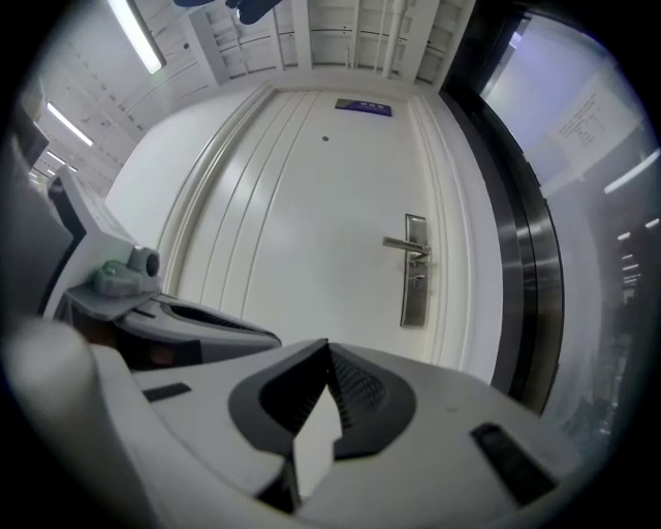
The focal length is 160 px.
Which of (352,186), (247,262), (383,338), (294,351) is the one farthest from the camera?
(352,186)

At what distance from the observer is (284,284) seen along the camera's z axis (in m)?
0.386

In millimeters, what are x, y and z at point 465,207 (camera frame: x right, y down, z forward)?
(420, -172, 381)

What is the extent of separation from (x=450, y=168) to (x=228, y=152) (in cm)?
85.5

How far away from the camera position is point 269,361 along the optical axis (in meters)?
0.069

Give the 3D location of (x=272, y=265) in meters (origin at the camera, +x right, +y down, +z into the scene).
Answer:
(-0.155, 0.008, 0.398)

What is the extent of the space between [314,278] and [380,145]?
54.9cm

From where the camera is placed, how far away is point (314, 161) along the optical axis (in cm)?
47.4

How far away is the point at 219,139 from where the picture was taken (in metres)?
0.471

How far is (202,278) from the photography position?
0.388 meters

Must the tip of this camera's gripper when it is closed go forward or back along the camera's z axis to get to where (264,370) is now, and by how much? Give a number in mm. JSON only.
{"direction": "back", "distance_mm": 47}

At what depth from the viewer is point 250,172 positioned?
0.471 metres

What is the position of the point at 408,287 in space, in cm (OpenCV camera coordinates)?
(20.1, 6.6, 37.5)

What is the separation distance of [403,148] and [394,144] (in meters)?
0.040

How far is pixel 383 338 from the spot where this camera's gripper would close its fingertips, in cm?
31.9

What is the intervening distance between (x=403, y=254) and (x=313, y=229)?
0.841 feet

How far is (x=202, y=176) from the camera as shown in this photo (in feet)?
1.433

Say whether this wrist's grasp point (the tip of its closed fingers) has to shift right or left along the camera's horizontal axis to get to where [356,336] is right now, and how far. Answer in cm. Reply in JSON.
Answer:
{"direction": "right", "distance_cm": 7.1}

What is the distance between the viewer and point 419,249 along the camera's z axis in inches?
13.45

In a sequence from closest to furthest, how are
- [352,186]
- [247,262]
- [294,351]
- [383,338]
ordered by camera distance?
1. [294,351]
2. [383,338]
3. [247,262]
4. [352,186]

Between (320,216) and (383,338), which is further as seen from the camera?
(320,216)

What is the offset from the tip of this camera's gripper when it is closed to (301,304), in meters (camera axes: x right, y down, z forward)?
(-0.067, 0.052, 0.269)

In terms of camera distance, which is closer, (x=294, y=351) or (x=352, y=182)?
(x=294, y=351)

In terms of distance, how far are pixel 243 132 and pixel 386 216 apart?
2.382ft

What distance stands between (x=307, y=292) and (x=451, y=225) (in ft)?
1.475

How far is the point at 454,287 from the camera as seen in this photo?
0.342 metres
